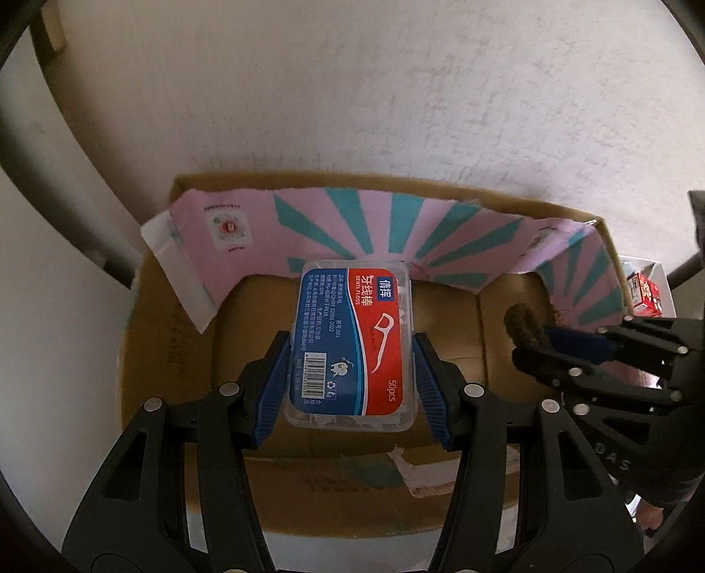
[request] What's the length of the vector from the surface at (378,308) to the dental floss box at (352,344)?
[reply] about 1.9 cm
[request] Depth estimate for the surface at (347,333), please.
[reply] about 11.0 cm
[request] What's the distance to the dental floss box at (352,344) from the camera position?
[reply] about 10.8 cm
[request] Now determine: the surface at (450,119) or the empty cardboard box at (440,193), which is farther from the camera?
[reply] the empty cardboard box at (440,193)
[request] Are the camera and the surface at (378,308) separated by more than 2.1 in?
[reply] yep
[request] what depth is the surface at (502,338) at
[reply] about 22.0 cm
